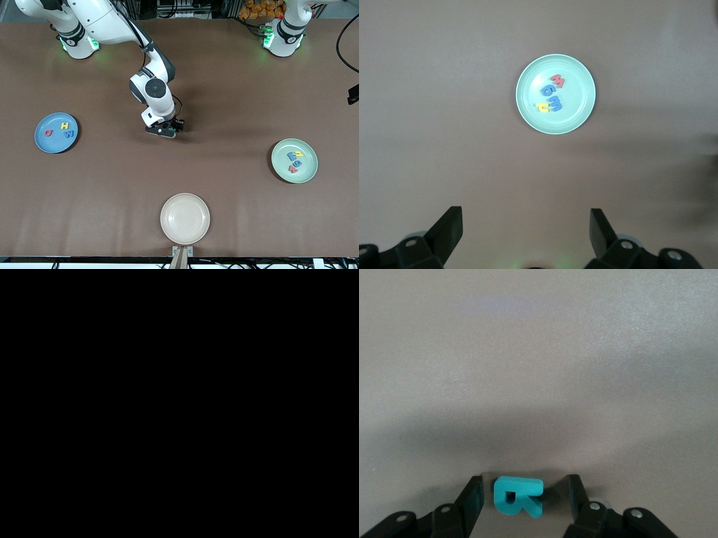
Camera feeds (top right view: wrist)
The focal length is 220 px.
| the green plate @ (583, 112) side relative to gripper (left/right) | Right. |
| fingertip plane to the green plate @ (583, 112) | 16.0 inches. |
